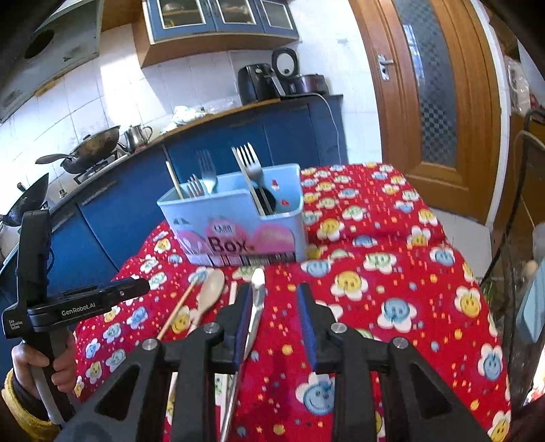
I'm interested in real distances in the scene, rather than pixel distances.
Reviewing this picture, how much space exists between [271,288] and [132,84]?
52.75 inches

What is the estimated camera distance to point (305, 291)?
11.2 cm

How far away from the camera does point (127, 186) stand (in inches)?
22.93

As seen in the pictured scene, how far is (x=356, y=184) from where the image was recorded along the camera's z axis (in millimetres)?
395

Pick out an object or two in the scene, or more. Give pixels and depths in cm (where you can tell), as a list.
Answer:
- blue counter (238, 129): 82.0 cm
- light blue utensil box (238, 221): 23.8 cm
- wok (92, 150)
- knife (258, 286): 23.0 cm
- wooden door (426, 102): 80.2 cm

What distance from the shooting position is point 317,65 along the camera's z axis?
1142mm

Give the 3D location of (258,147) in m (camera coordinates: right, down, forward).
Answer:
(-0.068, -0.421, 0.921)

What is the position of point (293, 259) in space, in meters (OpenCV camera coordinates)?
(0.026, 0.031, 0.266)

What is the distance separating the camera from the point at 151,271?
31.9 centimetres

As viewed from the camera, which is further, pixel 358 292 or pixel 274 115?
pixel 274 115

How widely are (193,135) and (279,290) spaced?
0.720 metres

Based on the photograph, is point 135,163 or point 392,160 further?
point 392,160

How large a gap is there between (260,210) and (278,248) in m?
0.055

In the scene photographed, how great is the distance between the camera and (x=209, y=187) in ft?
0.933

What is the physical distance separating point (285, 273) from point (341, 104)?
1501mm

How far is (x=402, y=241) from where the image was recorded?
0.857 ft

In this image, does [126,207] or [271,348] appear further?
[126,207]

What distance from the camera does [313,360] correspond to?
6.8cm
